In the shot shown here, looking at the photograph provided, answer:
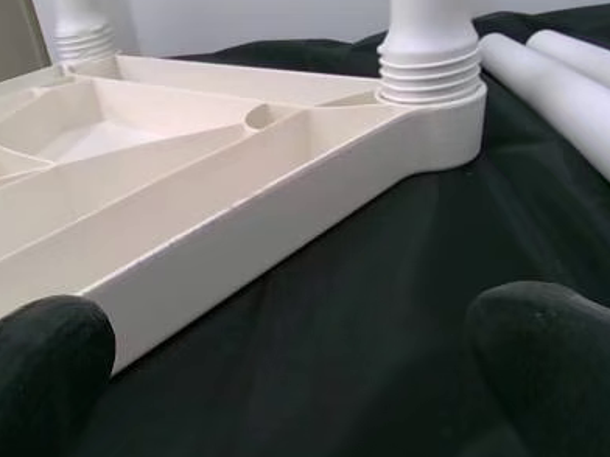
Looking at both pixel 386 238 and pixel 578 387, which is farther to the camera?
pixel 386 238

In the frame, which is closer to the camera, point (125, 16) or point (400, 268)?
point (400, 268)

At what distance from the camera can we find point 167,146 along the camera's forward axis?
0.902 ft

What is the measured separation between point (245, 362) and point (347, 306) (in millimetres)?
43

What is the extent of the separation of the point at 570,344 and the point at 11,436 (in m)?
0.066

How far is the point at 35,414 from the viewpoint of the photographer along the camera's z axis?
69 millimetres

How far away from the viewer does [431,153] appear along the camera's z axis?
0.981 feet

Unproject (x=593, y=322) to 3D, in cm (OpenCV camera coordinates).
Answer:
(3.6, 1.2, 8.3)

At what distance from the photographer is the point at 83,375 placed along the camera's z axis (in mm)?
84

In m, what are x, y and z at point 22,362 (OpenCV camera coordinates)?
(-0.033, 0.016, 0.071)

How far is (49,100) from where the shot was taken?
425 mm

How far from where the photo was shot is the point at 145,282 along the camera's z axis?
0.183 meters

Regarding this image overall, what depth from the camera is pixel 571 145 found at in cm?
30.8

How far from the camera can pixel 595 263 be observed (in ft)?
0.747

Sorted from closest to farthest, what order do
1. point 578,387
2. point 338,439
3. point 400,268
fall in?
point 578,387 → point 338,439 → point 400,268

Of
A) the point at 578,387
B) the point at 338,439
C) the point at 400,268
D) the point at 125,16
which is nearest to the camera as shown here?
the point at 578,387

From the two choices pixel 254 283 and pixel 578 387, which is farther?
pixel 254 283

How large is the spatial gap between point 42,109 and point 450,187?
286 millimetres

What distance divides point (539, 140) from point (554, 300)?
249 mm

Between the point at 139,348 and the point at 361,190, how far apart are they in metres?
0.121

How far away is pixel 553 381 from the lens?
0.083 metres

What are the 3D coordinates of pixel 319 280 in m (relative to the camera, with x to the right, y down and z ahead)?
(0.005, 0.020, 0.238)
